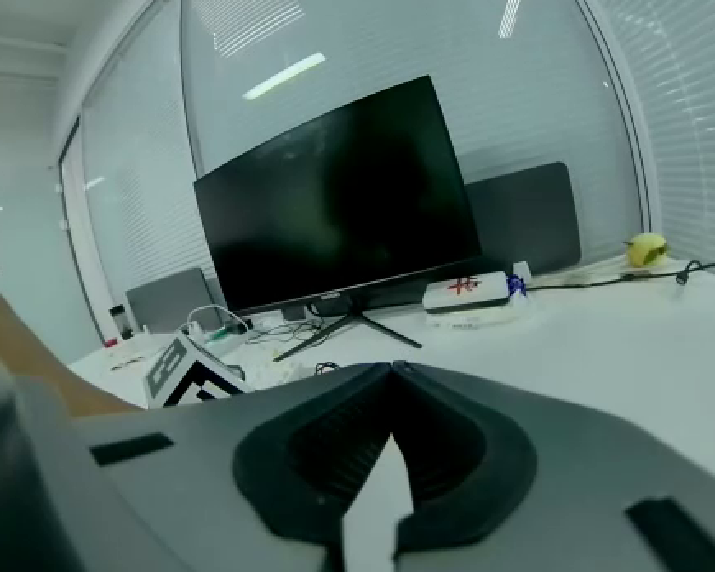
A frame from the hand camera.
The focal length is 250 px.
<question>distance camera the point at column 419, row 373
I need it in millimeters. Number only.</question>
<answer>97</answer>
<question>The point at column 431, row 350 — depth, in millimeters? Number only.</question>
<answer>417</answer>
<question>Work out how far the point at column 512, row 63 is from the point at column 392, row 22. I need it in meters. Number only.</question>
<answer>0.322</answer>
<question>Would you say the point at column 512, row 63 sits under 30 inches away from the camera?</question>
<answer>Yes</answer>
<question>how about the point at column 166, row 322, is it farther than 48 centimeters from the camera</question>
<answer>Yes</answer>
